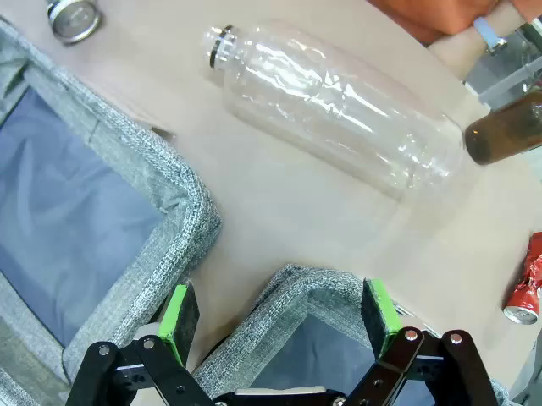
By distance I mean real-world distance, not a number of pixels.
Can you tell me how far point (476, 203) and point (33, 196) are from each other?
0.463 meters

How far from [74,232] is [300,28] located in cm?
30.4

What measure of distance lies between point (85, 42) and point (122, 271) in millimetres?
249

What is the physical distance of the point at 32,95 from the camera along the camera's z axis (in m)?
0.232

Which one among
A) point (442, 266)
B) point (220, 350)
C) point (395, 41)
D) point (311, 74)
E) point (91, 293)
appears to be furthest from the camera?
point (395, 41)

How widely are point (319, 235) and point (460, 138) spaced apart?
0.150 metres

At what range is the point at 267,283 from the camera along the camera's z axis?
253mm

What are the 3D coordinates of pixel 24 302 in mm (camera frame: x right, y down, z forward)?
(-232, 88, 210)

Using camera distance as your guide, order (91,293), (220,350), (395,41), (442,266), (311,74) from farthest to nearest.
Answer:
1. (395,41)
2. (442,266)
3. (91,293)
4. (311,74)
5. (220,350)

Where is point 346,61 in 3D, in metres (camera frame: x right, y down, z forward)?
(0.056, -0.109, 0.204)

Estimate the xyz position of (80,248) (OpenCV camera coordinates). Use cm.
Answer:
(-16.5, 3.4, 22.8)

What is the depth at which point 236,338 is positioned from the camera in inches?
6.68

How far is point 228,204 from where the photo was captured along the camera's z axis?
0.844 feet

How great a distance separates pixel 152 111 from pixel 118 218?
102 millimetres

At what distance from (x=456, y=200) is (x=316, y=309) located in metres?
0.195

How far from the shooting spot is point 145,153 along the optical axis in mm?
165

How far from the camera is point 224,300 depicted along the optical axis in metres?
0.246

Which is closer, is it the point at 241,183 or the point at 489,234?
the point at 241,183

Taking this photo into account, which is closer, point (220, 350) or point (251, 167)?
point (220, 350)

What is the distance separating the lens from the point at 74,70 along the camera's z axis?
25.0 cm

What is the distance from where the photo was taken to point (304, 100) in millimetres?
209

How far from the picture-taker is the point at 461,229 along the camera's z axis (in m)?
0.289

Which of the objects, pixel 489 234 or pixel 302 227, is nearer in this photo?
pixel 302 227
